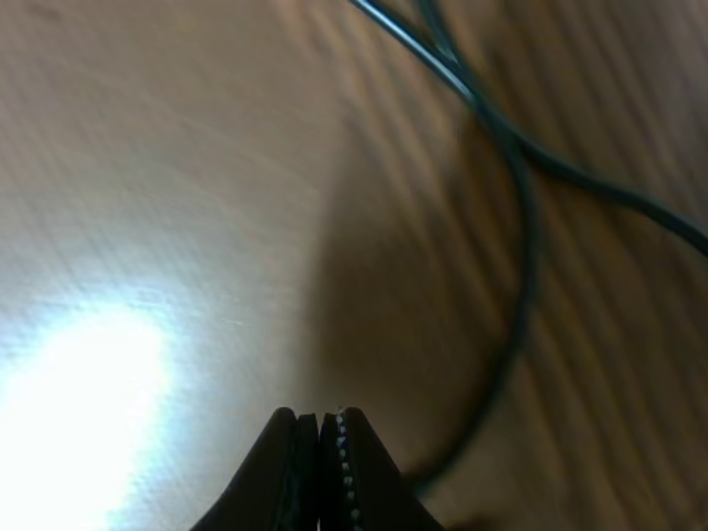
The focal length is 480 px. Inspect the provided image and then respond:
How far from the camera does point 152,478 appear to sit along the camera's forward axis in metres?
0.14

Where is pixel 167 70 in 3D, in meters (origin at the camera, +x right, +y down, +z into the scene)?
(-0.051, -0.053, 0.126)

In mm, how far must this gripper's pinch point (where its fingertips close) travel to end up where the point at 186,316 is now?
59

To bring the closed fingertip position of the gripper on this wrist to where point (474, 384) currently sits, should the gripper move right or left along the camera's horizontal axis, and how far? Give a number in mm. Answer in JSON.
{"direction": "right", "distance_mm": 44}

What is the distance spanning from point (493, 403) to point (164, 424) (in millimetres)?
99

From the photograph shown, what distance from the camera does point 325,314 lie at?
13.9 cm

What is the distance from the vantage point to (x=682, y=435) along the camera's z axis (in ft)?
0.53

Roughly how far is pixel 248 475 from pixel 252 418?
0.254 ft

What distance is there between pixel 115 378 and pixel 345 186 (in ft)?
0.28

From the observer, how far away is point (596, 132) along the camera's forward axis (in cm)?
14.6

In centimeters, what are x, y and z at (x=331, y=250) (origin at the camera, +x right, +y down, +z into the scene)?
(-0.7, -0.4, 13.8)

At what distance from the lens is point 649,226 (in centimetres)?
15.1

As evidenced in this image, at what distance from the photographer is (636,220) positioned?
0.15 metres

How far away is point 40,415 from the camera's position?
130 mm

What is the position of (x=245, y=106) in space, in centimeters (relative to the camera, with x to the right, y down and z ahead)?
(-3.0, -4.4, 13.0)

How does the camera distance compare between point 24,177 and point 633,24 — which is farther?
point 633,24

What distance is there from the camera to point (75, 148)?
12.5 centimetres

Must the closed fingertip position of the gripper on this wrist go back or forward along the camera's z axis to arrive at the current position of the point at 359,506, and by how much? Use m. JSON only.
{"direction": "back", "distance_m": 0.034}

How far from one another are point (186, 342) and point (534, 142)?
116 millimetres

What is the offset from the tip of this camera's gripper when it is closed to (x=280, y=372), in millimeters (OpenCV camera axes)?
(-14, -2, 44)

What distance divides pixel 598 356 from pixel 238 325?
0.11 meters

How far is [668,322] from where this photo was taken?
0.509 feet

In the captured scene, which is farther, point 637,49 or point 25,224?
point 637,49

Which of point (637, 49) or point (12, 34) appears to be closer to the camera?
point (12, 34)
